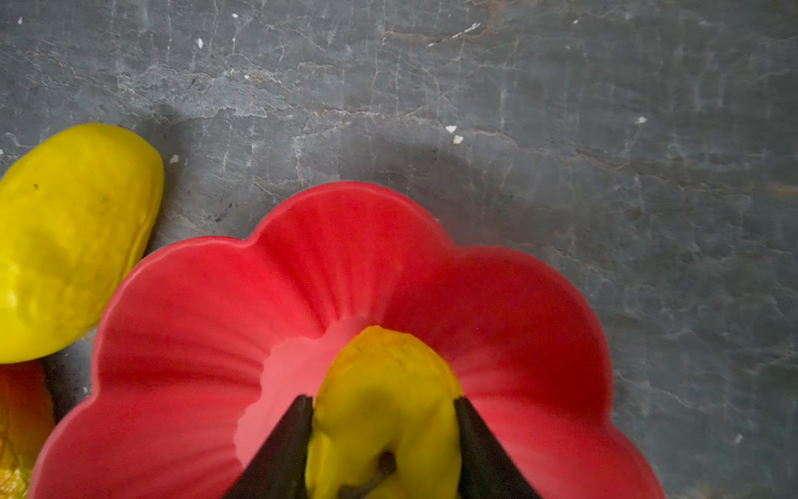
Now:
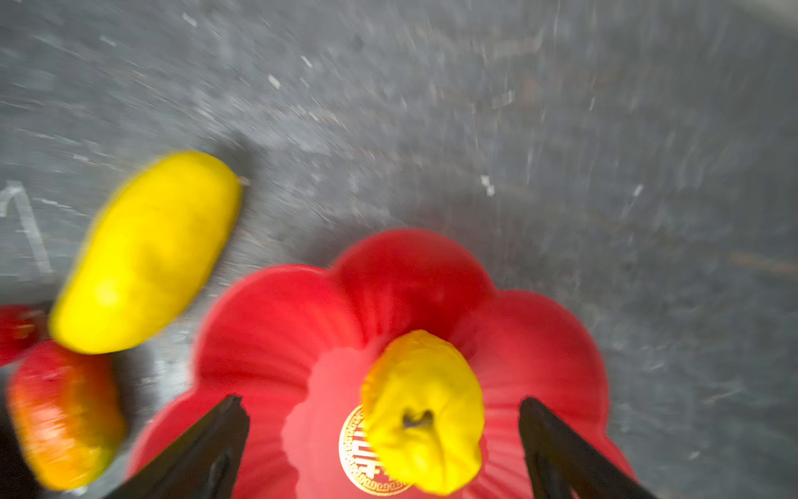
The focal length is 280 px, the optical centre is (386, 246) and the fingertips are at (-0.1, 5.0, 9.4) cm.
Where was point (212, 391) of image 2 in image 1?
[129, 396]
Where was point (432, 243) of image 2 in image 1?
[370, 198]
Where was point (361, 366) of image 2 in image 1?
[322, 358]
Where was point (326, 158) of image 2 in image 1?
[262, 121]
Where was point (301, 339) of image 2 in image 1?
[241, 330]
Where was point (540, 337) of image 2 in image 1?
[521, 305]
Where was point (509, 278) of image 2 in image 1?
[489, 242]
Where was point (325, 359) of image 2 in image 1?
[277, 352]
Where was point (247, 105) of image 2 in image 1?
[171, 72]
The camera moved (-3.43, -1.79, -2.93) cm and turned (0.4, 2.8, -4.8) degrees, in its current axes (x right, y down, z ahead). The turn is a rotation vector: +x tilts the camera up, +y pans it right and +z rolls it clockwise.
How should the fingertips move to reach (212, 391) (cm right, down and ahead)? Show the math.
Same point in image 1: (129, 396)
Lens distortion: small
With the camera's turn undone = (129, 396) rotated by (-0.4, -2.8, 4.8) degrees = (89, 382)
Shift in x = 89 - 212 = -123 px
Pixels from centre = 89 - 386 = -297 px
Depth = (focal length * move right - pixels from centre * move ahead) / shift = (280 * (-3.43) - (-297) * (-2.93)) / (-123) = (-960.4 - 870.21) / (-123) = -1830.61 / (-123) = 14.9 cm
Right of the camera ~ -9.3 cm
Down from the camera ~ 7.2 cm
From the fingertips = (right, down, depth) - fingertips = (-9.3, 7.2, 14.9) - (-0.1, 5.0, 9.4) = (-9.2, 2.2, 5.5) cm
Would closing now pinch that exact spot? no
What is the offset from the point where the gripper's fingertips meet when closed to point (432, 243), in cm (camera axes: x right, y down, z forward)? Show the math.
Same point in image 1: (370, 198)
Lens distortion: small
With the camera's turn undone = (370, 198) rotated by (-0.4, -2.8, 4.8) degrees = (360, 198)
Shift in x = 360 - 432 = -72 px
Pixels from centre = 360 - 386 = -26 px
Depth = (focal length * move right - pixels from centre * move ahead) / shift = (280 * (-3.43) - (-26) * (-2.93)) / (-72) = (-960.4 - 76.18) / (-72) = -1036.58 / (-72) = 14.4 cm
Right of the camera = (x - centre x) * depth / focal length = (432 - 386) * 14.4 / 280 = 2.4 cm
Down from the camera = (y - centre y) * depth / focal length = (243 - 246) * 14.4 / 280 = -0.2 cm
From the fingertips = (right, down, depth) - fingertips = (2.4, -0.2, 14.4) - (-0.1, 5.0, 9.4) = (2.5, -5.2, 5.0) cm
Would closing now pinch that exact spot? no
